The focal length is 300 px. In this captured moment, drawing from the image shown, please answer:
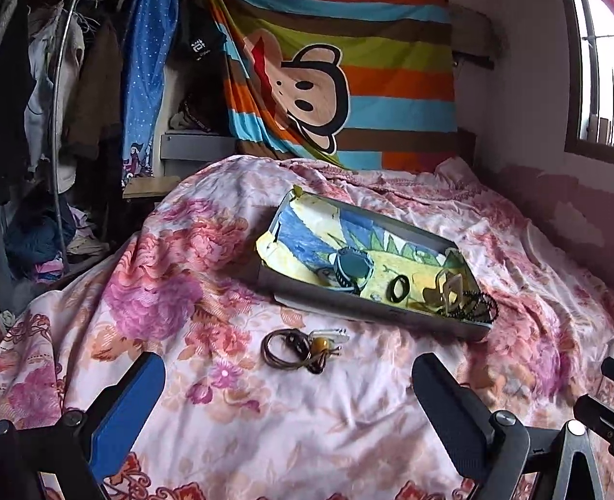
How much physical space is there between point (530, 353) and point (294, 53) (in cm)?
170.7

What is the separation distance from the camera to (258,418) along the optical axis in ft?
0.69

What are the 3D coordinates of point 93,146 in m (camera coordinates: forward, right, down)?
(0.747, -0.686, -0.354)

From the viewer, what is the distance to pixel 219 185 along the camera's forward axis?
2.132ft

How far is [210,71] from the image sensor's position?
50.30 inches

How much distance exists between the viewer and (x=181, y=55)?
1106 mm

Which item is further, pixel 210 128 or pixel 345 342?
pixel 210 128

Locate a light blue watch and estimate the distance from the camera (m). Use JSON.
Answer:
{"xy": [349, 268], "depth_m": 0.414}

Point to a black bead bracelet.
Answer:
(480, 306)

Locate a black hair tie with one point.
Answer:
(400, 289)

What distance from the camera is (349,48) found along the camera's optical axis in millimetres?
1446

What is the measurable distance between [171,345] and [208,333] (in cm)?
3.9

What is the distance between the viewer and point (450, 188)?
151.4cm

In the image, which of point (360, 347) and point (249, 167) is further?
point (249, 167)

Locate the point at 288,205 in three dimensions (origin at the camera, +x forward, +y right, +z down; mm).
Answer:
(535, -33, -81)

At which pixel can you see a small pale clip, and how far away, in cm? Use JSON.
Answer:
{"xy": [332, 334], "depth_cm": 32.0}

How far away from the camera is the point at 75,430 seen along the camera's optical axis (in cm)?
4.9

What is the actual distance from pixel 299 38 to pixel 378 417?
5.808 ft

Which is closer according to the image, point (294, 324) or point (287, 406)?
point (287, 406)

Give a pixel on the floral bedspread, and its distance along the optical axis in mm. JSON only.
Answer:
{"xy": [207, 422], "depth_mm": 197}

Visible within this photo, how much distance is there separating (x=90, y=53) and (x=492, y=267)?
4.447 feet

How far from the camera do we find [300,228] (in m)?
0.50

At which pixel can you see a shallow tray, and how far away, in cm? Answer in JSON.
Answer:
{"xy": [366, 309], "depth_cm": 36.3}
